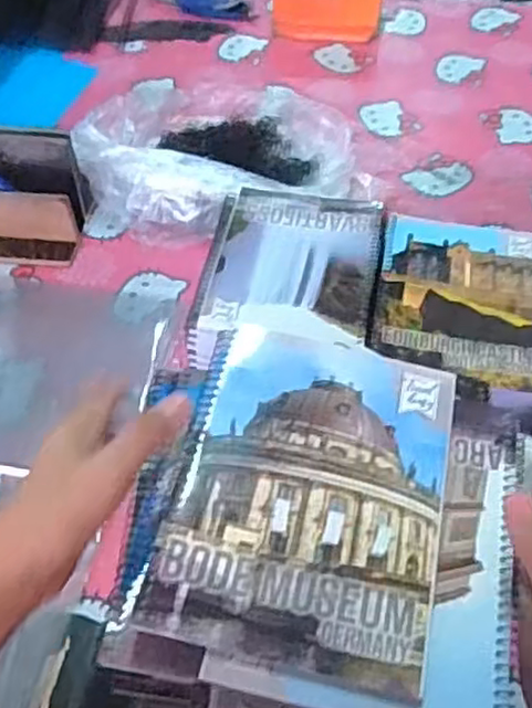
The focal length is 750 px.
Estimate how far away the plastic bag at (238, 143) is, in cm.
90.1
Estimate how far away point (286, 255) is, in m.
0.702
